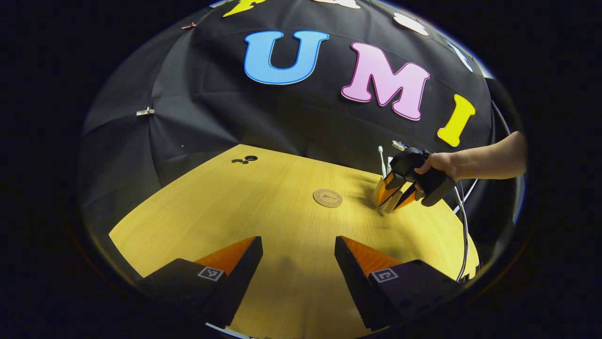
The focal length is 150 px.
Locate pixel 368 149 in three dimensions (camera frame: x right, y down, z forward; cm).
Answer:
(29.9, -11.6, 60.2)

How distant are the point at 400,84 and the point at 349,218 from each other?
0.581 m

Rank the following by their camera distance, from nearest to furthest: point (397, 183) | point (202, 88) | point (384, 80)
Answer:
1. point (397, 183)
2. point (384, 80)
3. point (202, 88)

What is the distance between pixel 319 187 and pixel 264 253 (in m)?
0.306

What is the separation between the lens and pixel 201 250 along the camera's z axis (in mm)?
197

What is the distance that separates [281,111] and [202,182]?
42.2cm

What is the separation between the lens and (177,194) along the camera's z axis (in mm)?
306

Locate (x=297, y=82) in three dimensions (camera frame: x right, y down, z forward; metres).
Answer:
(-0.011, -0.376, 0.459)

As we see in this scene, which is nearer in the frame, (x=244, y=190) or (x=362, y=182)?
(x=244, y=190)

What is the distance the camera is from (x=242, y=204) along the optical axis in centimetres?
34.8

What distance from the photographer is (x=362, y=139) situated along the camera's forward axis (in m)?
0.582

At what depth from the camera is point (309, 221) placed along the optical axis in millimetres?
336

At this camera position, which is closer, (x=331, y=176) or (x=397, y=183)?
(x=397, y=183)

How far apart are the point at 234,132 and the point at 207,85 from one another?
0.974 ft

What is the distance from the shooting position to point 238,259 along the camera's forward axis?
0.097 metres

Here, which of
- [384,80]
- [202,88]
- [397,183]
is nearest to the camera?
[397,183]

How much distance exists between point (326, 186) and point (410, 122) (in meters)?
0.482

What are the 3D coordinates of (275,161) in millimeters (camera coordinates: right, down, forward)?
(-101, -54, 613)

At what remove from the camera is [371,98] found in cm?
45.6

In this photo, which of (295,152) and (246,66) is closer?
(246,66)

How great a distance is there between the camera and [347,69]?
0.403m

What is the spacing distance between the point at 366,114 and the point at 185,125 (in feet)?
2.552

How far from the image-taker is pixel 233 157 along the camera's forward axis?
0.577m
